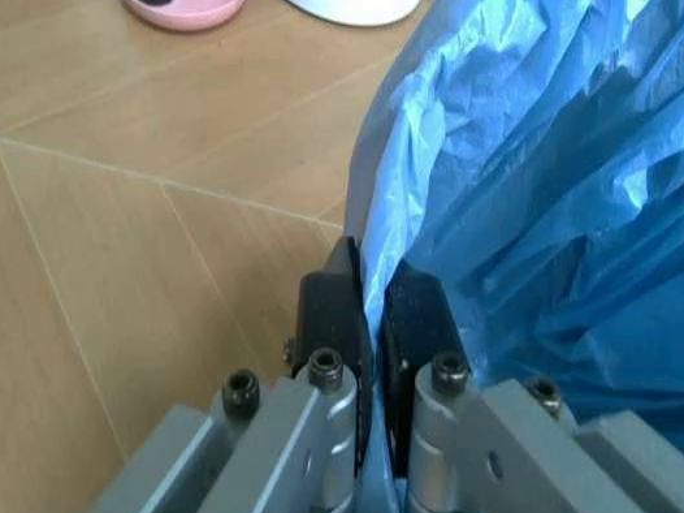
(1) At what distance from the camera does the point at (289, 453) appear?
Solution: About 77 millimeters.
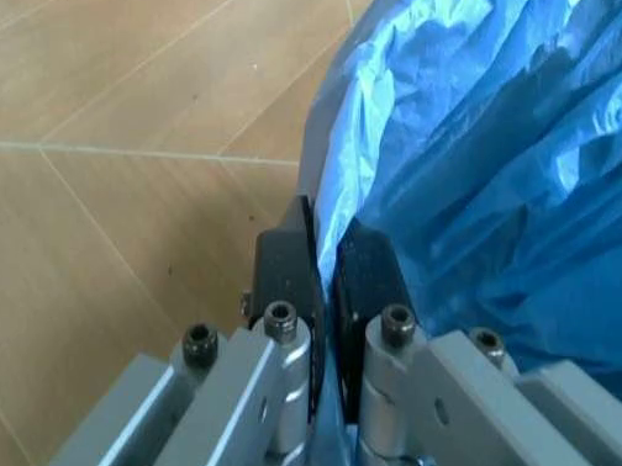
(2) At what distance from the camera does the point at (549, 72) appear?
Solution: About 183 millimeters.
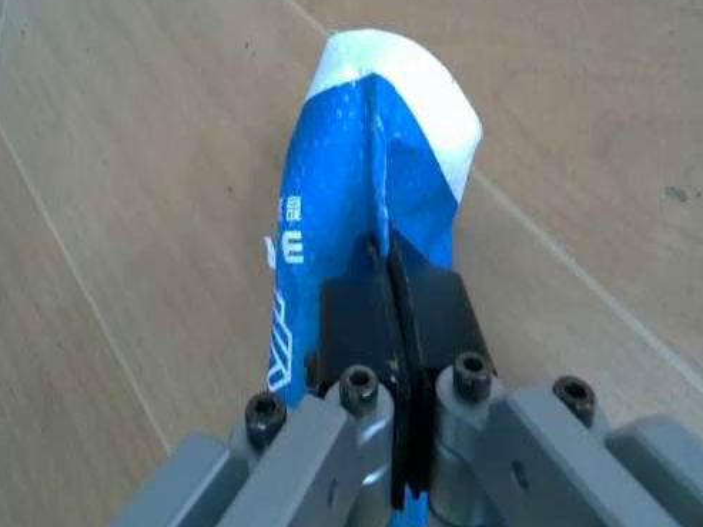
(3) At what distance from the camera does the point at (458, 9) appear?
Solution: About 196 millimeters.
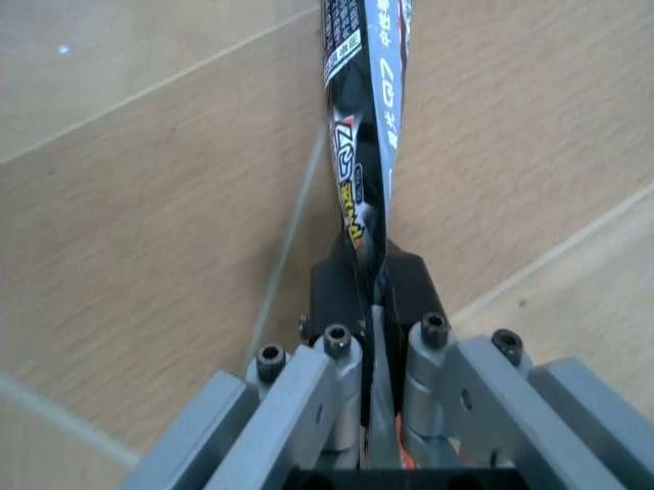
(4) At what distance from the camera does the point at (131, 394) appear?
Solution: About 141 millimeters.
